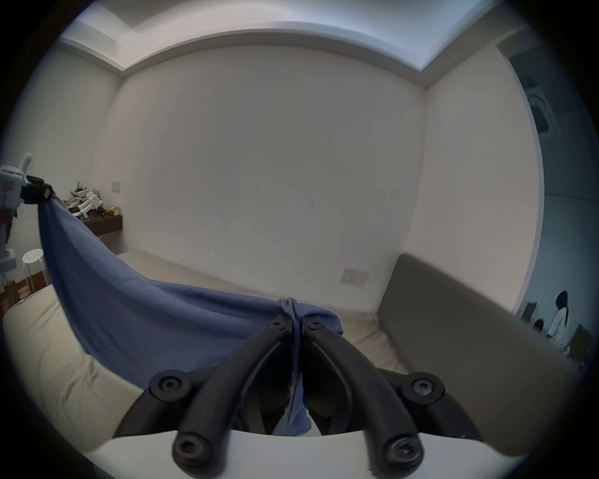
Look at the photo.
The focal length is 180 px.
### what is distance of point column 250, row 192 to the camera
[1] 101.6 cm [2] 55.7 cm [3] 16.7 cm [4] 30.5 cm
[1]

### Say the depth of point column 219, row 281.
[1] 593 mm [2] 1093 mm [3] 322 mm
[2]

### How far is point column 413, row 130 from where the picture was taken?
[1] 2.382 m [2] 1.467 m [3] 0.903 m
[3]

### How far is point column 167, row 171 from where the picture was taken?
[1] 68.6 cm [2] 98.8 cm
[2]

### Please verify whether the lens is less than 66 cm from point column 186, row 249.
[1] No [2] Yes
[1]

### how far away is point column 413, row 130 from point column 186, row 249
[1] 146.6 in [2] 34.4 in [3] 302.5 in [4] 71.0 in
[4]

